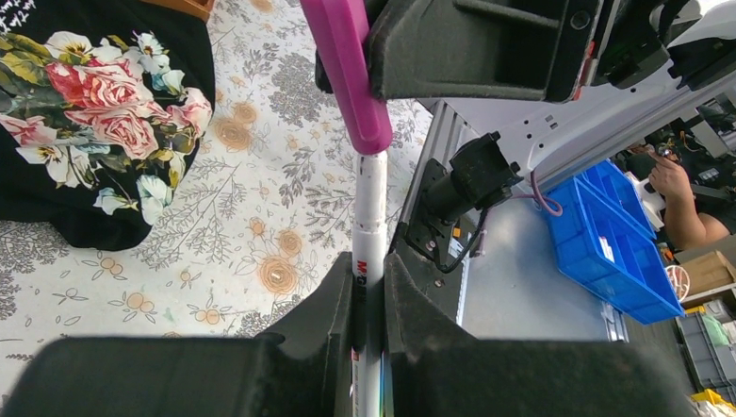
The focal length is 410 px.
From the viewpoint of this photo, the spot at column 306, row 325 is 8.0 centimetres away.
From the viewpoint of this photo, the spot at column 525, row 47 is 13.4 centimetres away.
The spot at column 40, row 80 sits 32.3 centimetres from the camera.
Relative to the camera, the spot at column 564, row 298 sits at a depth of 74.5 centimetres.
